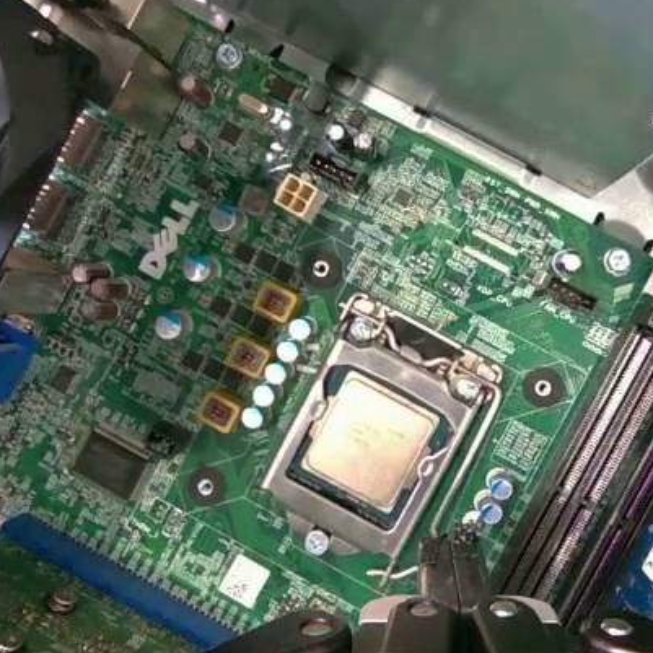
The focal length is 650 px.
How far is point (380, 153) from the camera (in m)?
0.195
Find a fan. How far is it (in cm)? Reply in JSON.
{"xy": [17, 75], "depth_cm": 13.0}
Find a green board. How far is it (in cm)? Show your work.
Position in the image: (440, 238)
Endpoints: (165, 589), (402, 128)
Span in the image = sqrt((402 - 165)^2 + (589 - 128)^2) = 518 px
Real span: about 15.8 cm
Distance from the camera = focal length * real span / span in the image = 650 * 15.8 / 518 = 19.8 cm
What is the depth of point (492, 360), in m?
0.192
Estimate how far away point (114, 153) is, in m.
0.197
